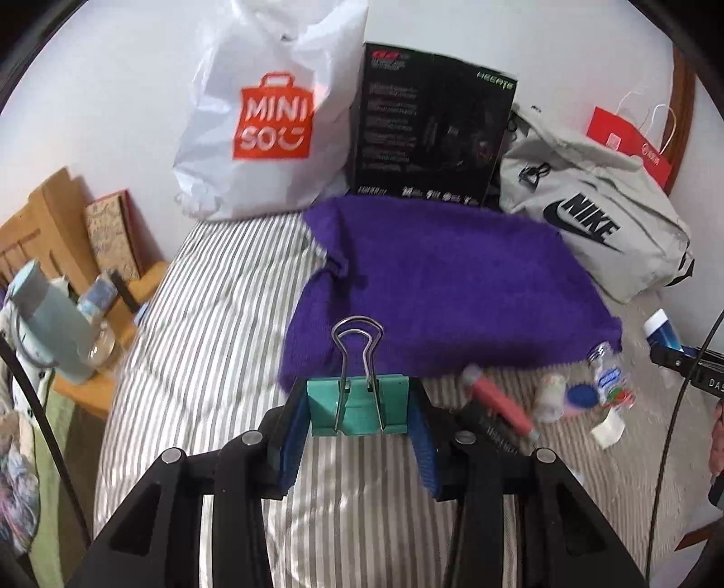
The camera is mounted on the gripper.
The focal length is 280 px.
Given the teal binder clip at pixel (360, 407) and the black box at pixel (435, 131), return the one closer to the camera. the teal binder clip
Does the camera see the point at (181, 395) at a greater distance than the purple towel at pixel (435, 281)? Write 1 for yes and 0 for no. 0
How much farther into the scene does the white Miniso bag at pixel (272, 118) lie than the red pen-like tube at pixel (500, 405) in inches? 1.5 inches
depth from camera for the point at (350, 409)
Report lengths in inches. 4.4 inches
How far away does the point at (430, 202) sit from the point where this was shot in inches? 12.7 inches
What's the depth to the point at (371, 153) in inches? 13.1 inches
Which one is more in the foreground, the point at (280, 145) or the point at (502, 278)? the point at (280, 145)
